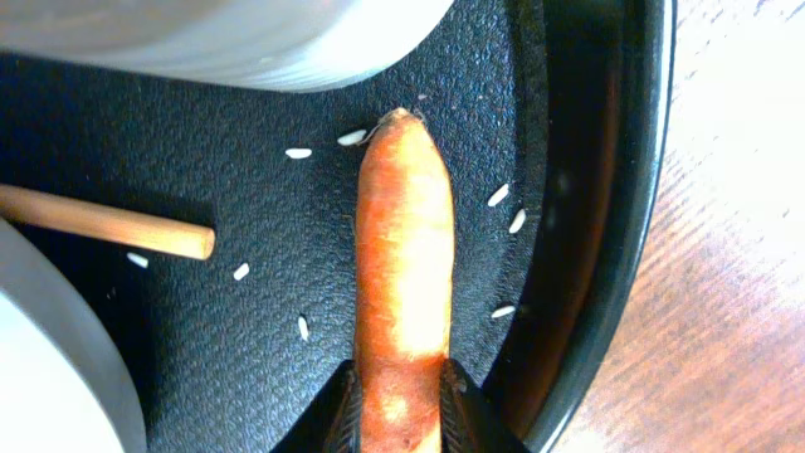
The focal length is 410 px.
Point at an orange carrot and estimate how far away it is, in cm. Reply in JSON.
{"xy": [403, 252], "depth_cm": 8.4}
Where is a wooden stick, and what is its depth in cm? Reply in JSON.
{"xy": [113, 220], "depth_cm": 10.0}
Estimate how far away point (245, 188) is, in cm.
10.0
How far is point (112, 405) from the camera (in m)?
0.097
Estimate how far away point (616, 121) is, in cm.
8.0
